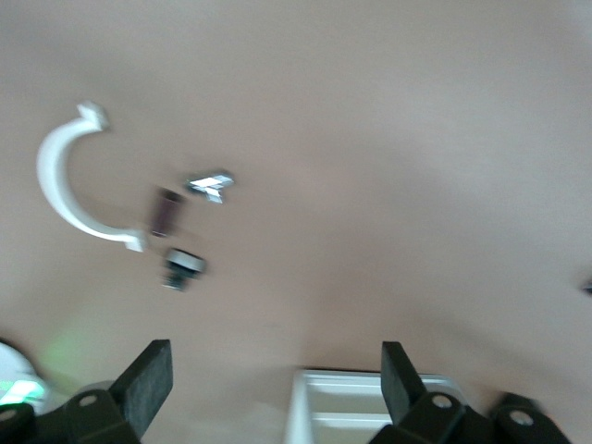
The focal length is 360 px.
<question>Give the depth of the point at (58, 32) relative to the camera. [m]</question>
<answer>About 0.410 m</answer>
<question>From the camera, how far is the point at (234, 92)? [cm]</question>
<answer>About 44.6 cm</answer>
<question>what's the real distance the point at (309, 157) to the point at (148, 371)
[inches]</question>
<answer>About 15.3 in</answer>
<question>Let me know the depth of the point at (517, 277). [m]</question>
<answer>About 0.583 m</answer>
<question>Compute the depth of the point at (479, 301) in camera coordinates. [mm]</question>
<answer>About 600 mm</answer>
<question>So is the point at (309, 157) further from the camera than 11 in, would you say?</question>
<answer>Yes</answer>
